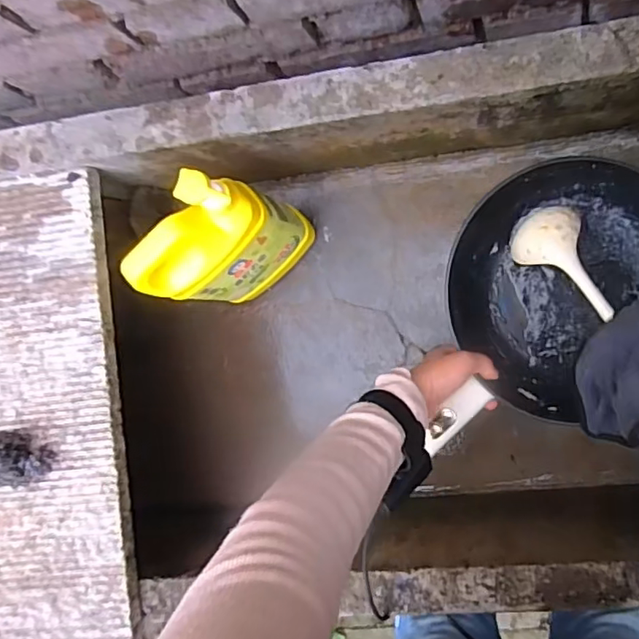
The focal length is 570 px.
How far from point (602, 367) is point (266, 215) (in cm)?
38.7

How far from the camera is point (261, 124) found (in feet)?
1.879

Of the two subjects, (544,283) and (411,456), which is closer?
(411,456)

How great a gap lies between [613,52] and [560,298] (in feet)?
0.875

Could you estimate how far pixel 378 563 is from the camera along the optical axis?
56.3 cm

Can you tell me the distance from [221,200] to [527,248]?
315 mm

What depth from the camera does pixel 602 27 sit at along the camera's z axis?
1.479 feet

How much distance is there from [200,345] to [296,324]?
5.69 inches

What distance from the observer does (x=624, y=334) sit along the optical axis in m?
0.424

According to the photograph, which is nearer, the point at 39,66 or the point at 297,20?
the point at 297,20

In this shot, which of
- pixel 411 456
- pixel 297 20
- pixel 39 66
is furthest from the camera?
pixel 39 66

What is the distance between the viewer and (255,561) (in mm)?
323

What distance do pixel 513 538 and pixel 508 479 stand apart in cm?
15.2

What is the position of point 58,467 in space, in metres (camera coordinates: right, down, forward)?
(-0.252, 0.154, 0.658)

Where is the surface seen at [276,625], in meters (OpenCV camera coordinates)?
(-0.016, 0.149, 0.284)

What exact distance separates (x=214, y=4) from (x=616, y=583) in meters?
0.673

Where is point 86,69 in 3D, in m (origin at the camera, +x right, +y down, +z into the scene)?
(-0.245, -0.281, 0.727)

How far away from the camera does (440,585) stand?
527 millimetres

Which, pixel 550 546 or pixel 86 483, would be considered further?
pixel 86 483

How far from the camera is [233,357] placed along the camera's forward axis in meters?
0.877

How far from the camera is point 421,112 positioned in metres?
0.532

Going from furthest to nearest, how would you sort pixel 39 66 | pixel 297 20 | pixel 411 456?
1. pixel 39 66
2. pixel 297 20
3. pixel 411 456

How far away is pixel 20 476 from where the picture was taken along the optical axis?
652 mm
